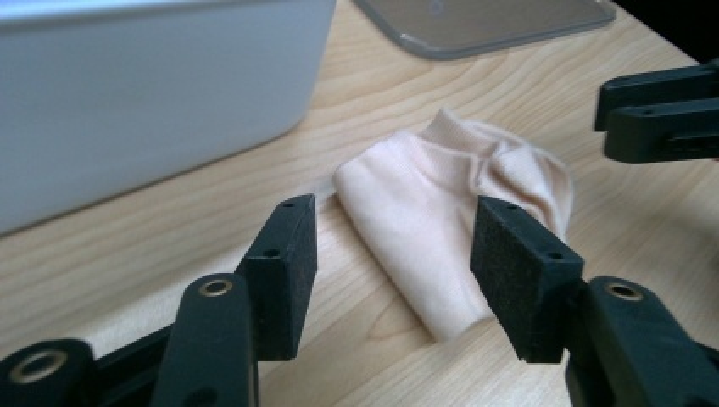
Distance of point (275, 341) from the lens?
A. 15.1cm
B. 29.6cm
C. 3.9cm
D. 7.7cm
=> D
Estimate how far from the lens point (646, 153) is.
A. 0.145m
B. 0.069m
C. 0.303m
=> A
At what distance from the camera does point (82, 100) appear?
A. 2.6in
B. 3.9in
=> B
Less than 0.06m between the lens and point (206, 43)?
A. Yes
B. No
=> B
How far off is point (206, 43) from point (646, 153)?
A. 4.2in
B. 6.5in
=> B
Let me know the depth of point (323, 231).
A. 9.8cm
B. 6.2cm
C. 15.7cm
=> C
